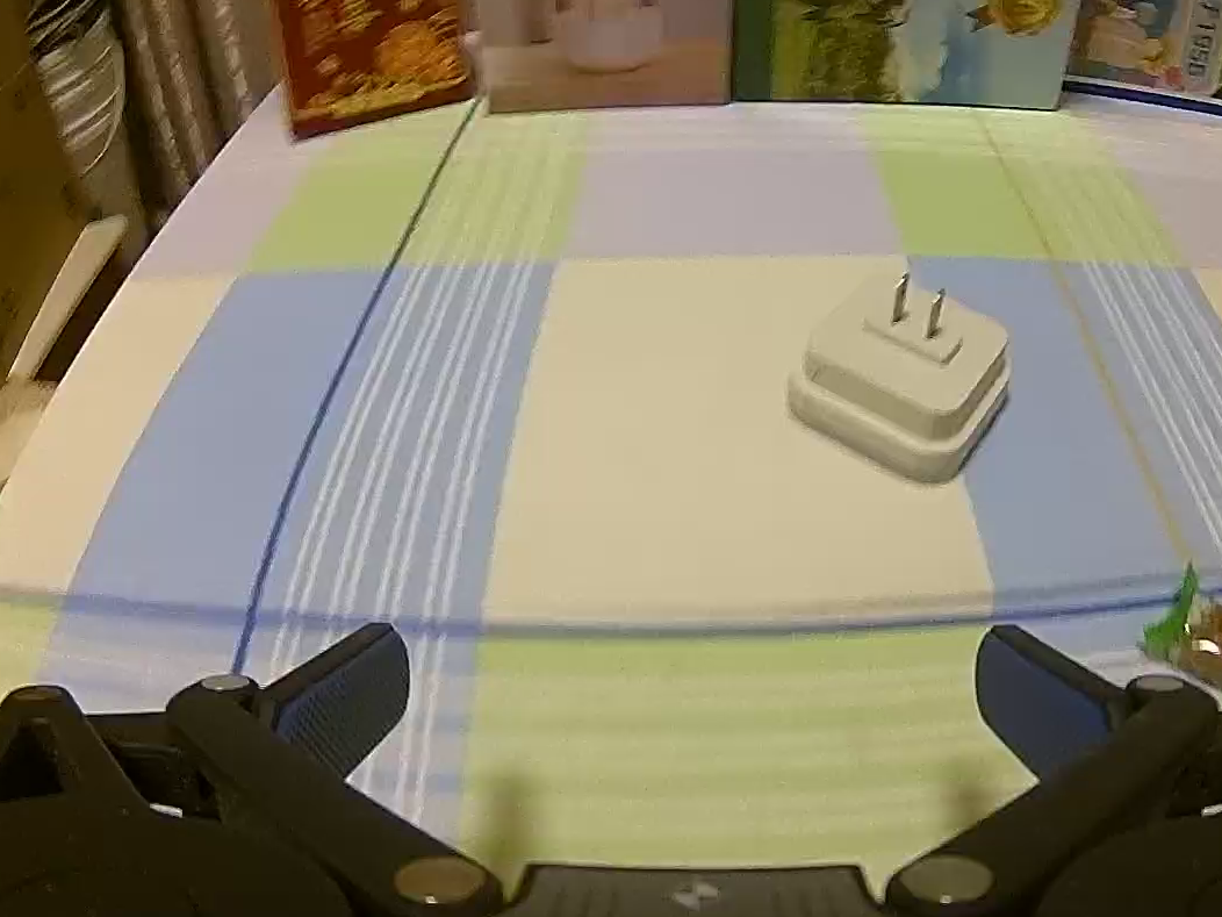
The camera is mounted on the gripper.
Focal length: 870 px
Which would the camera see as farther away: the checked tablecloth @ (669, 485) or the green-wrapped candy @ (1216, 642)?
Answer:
The checked tablecloth
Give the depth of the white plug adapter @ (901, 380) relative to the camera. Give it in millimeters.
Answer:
About 260 millimeters
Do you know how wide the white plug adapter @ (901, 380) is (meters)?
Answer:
About 0.065 meters
